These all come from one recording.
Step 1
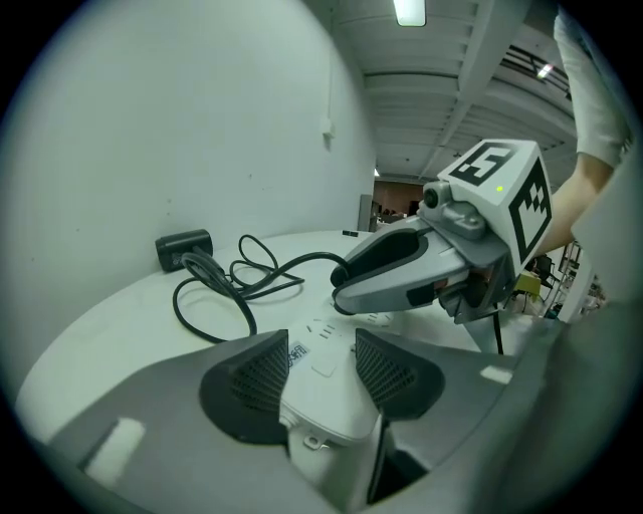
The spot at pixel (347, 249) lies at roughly 47.8 cm from the camera.
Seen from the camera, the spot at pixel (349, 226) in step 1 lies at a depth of 152.1 cm.
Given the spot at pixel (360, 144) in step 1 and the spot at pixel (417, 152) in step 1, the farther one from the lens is the spot at pixel (417, 152) in step 1.
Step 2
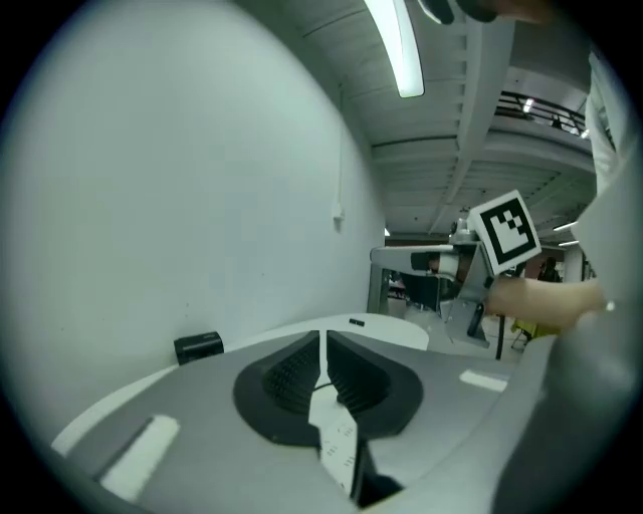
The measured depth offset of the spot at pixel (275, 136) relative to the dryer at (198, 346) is 22.1 cm.
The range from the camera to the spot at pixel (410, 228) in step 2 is 453.1 cm.
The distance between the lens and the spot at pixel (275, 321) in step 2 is 57.2 cm.
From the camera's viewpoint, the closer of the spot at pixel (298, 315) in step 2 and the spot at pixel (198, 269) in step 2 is the spot at pixel (198, 269) in step 2.
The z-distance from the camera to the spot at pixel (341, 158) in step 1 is 101.4 cm.
